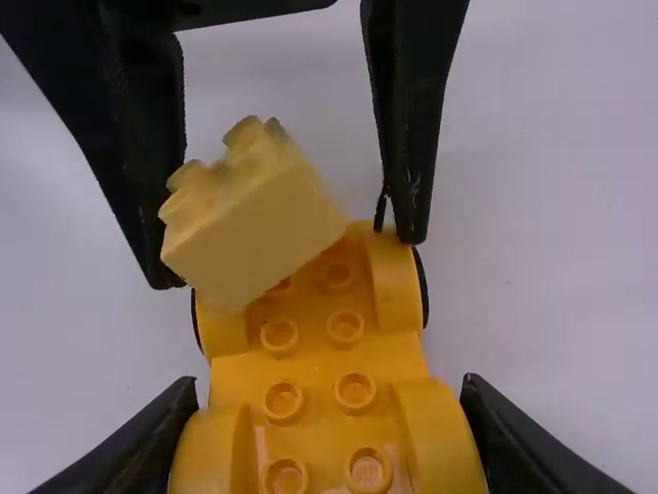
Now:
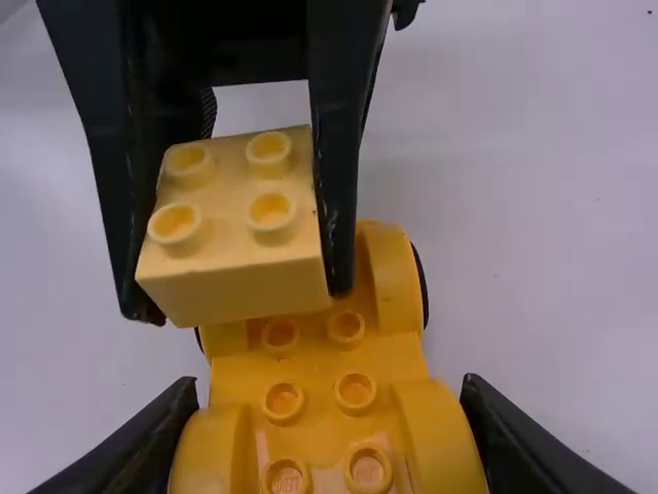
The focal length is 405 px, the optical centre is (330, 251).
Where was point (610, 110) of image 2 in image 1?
[622, 112]
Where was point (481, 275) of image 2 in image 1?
[492, 277]
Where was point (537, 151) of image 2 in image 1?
[548, 152]
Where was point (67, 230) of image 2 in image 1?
[68, 224]
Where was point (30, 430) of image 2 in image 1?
[27, 429]
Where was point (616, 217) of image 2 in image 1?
[630, 221]
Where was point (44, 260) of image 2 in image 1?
[45, 255]
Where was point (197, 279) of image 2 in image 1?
moved
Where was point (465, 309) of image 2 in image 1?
[475, 312]
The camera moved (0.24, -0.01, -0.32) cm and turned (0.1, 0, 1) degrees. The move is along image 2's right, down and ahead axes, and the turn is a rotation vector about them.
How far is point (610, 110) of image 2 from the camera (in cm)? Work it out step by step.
In image 1: (622, 112)
Lens distortion: small
With the camera's turn undone = (622, 112) rotated by (-0.1, 0, -1) degrees = (619, 108)
Disparity in x = 619 − 610 = 9 px, too small to triangulate
Depth ≈ 18.9 cm
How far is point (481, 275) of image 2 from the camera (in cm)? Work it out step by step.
In image 1: (492, 277)
Lens distortion: small
With the camera's turn undone = (492, 277) rotated by (-0.1, 0, -1) degrees = (492, 275)
Disparity in x = 492 − 481 = 11 px
Pixels from centre = 492 − 330 = 162 px
Depth = (focal length × move right − pixels from centre × move ahead) ÷ disparity = (405 × 0.24 − 162 × (-0.32)) ÷ 11 = (97.2 − (-51.84)) ÷ 11 = 149.04 ÷ 11 = 13.5 cm
